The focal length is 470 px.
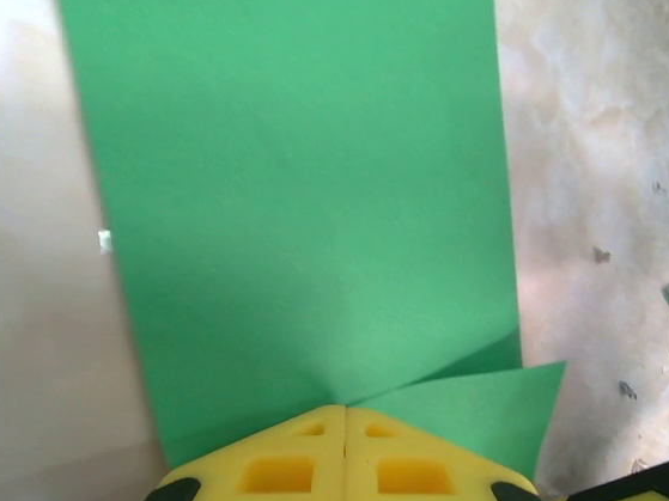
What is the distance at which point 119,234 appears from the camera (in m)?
0.071

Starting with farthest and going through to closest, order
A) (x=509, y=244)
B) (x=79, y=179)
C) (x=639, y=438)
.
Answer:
(x=639, y=438)
(x=509, y=244)
(x=79, y=179)

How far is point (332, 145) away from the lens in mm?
92

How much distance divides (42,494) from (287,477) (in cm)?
3.5

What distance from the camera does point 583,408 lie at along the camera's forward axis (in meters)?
0.154

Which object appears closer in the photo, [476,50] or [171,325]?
[171,325]

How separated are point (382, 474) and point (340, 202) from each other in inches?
1.96

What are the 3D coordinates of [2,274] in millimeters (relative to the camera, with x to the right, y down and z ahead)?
(-44, 3, 63)

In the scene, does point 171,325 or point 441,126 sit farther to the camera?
point 441,126

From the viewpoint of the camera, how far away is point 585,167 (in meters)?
0.150

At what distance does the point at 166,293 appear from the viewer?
2.95 inches

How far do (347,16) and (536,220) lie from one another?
7.9cm

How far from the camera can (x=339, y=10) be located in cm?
9.2

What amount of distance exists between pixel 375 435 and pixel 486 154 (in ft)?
0.248

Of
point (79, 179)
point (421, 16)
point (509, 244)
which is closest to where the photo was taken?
point (79, 179)

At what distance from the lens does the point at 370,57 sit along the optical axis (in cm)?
9.7

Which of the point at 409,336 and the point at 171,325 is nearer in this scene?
the point at 171,325

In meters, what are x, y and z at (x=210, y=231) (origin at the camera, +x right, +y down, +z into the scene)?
(-0.021, -0.003, 0.079)

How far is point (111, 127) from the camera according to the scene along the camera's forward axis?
0.228 ft

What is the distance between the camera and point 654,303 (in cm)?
18.4

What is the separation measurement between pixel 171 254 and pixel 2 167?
2.5 cm

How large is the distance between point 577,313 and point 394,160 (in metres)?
0.091

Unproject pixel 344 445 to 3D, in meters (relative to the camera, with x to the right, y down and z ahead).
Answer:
(0.002, 0.031, 0.074)
